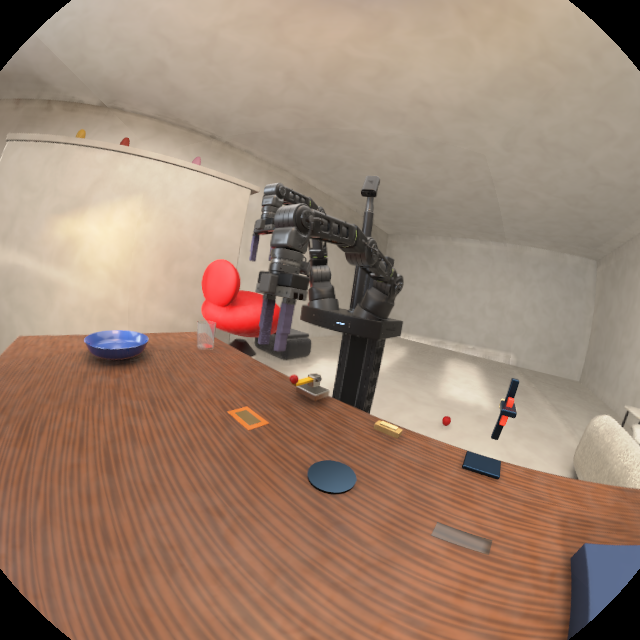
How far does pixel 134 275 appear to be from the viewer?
6.609 ft

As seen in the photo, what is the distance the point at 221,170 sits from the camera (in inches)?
118.78

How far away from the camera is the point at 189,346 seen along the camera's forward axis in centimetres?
84.8

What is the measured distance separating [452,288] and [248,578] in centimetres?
717.4

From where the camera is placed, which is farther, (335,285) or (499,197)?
(335,285)

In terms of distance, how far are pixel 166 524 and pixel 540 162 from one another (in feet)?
13.118

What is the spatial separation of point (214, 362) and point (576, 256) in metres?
7.820

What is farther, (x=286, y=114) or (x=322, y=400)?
(x=286, y=114)

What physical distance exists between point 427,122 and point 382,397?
321.0 centimetres

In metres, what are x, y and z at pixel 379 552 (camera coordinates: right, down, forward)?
(0.068, 0.268, 0.184)

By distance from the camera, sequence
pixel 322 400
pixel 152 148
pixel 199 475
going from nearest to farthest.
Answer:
pixel 199 475 < pixel 322 400 < pixel 152 148

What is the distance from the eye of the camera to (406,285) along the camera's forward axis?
7029mm

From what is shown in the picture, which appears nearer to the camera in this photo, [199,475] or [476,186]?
[199,475]

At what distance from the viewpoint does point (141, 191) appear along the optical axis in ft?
6.008

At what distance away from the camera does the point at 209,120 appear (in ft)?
7.404

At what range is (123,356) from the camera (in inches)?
21.09

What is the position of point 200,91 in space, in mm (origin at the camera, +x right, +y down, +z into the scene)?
(-1345, -2571, 1643)

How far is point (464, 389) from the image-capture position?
302.4 centimetres

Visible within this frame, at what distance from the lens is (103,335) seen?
1.998ft

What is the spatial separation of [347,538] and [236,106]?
3.518 metres

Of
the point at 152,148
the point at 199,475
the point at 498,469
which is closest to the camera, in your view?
the point at 199,475

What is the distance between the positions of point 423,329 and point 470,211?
3.675 m

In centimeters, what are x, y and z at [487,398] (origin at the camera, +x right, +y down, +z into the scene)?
(230.6, 108.1, 269.4)
